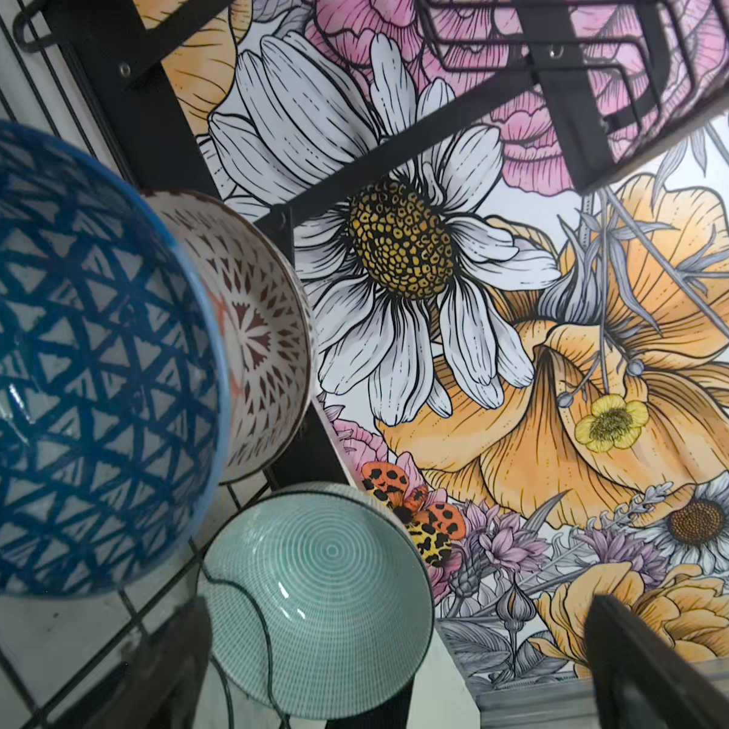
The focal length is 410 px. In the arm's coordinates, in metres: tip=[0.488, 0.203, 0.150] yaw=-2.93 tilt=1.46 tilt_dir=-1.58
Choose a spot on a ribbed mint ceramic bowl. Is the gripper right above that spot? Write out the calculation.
Ribbed mint ceramic bowl: at (328, 568)
Where the gripper would land: (55, 697)
Offset right in the picture ~ 0.083 m
Offset up in the picture ~ 0.068 m
Picture right, in the arm's axes = (cos(yaw), sin(yaw)) = (cos(-2.93), sin(-2.93)) = (-0.978, -0.210)
Picture up, in the arm's axes = (-sin(yaw), cos(yaw)) = (0.210, -0.978)
Move = offset right * picture right + offset up * picture up = 0.083 * (-0.978, -0.210) + 0.068 * (0.210, -0.978) = (-0.067, -0.084) m
New position = tip + move = (0.488, 0.203) + (-0.067, -0.084) = (0.421, 0.119) m
Length of the move = sqrt((-0.067)**2 + (-0.084)**2) = 0.107 m
Lined up (within 0.02 m)? 0.107 >= 0.02, so no
